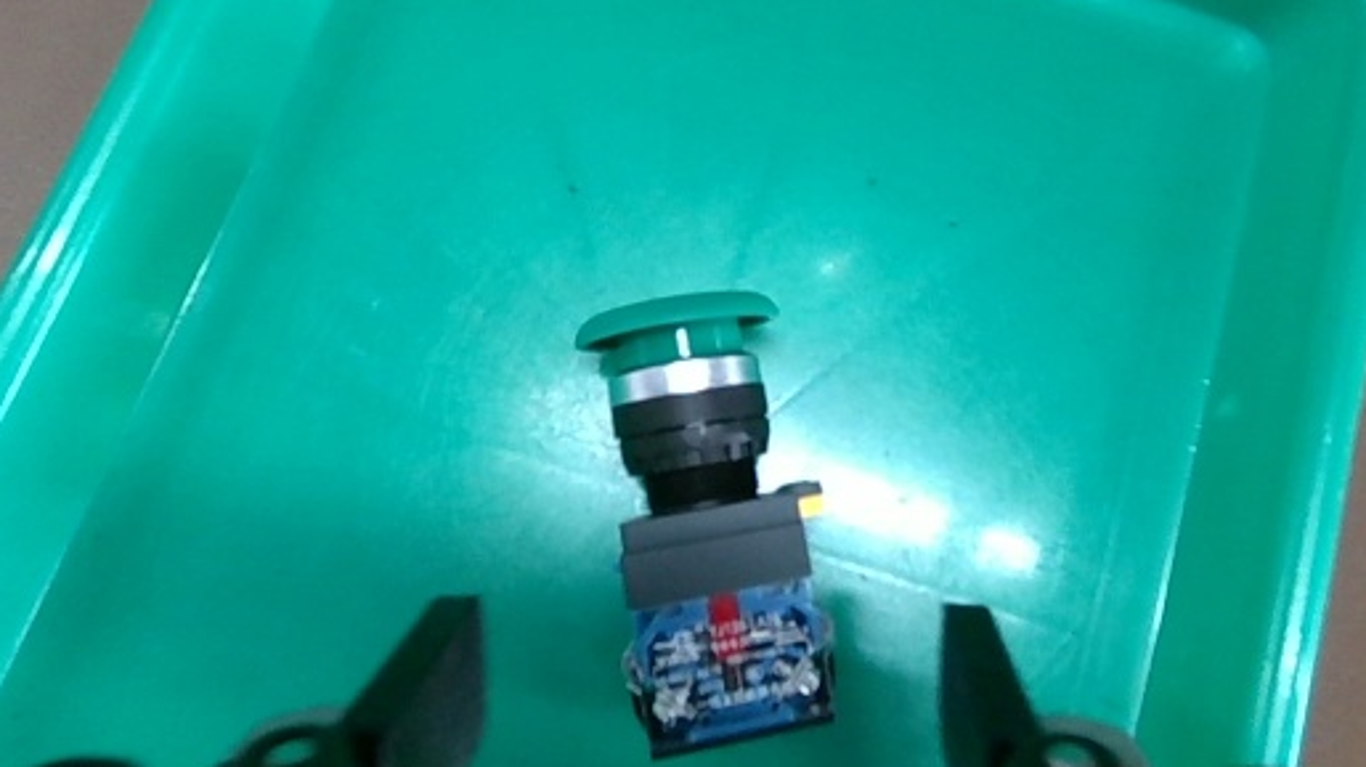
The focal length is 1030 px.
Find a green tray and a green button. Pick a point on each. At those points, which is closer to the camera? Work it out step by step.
Green tray: pixel (250, 192), depth ~ 21.8 cm
Green button: pixel (701, 510), depth ~ 18.2 cm
Compare the depths: 18.2 < 21.8
Closer to the camera: green button
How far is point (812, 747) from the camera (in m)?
0.20
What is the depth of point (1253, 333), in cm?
22.0
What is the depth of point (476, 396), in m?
0.21
